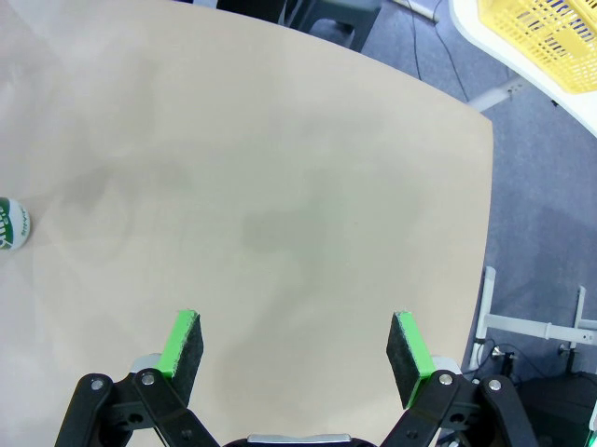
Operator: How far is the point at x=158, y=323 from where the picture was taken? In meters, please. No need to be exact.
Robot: Around 0.30m.
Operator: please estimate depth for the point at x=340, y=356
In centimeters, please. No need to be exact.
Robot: Around 34cm.
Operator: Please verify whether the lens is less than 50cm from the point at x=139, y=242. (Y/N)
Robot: Y.
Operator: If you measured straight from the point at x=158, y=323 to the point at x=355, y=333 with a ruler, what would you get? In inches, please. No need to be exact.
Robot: Around 8in.
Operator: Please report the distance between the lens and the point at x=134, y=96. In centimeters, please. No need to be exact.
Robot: Around 31cm.
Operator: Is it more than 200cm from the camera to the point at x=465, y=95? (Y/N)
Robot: N.
